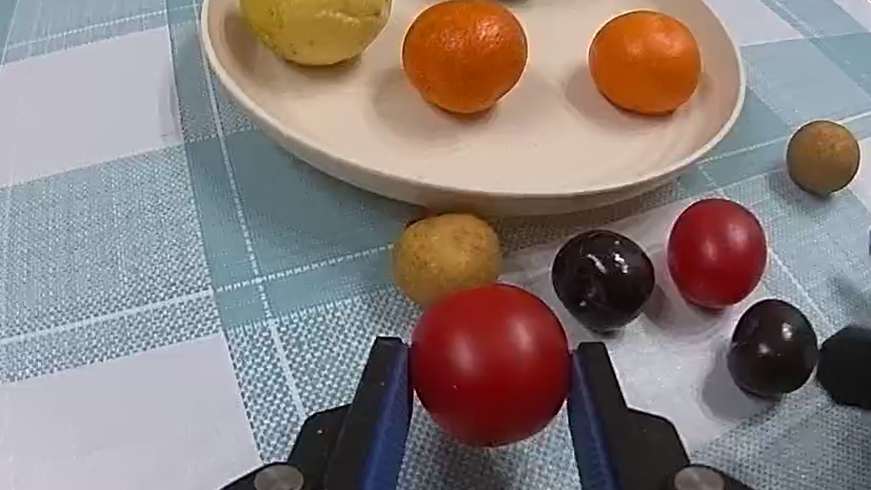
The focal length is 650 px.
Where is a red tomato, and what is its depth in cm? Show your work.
Position in the image: (492, 364)
Edges: (478, 285), (504, 444)
Apparent span = sqrt((504 - 478)^2 + (444 - 285)^2) = 161 px
Real span ≈ 2.9 cm
Distance = focal length * real span / apparent span = 650 * 2.9 / 161 = 11.7 cm
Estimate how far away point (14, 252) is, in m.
0.148
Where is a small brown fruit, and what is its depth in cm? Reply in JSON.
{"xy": [820, 158], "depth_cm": 20.5}
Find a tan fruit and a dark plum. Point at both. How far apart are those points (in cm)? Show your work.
Tan fruit: at (447, 255), depth ≈ 14.9 cm
Dark plum: at (602, 281), depth ≈ 15.4 cm
Gap in the image plane ≈ 3.8 cm
Depth gap = 15.4 - 14.9 = 0.5 cm
Total distance = sqrt(gap in the image plane^2 + depth gap^2) = sqrt(3.8^2 + 0.5^2) = 3.8 cm
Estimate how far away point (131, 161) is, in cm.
18.1
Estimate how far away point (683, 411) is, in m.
0.151
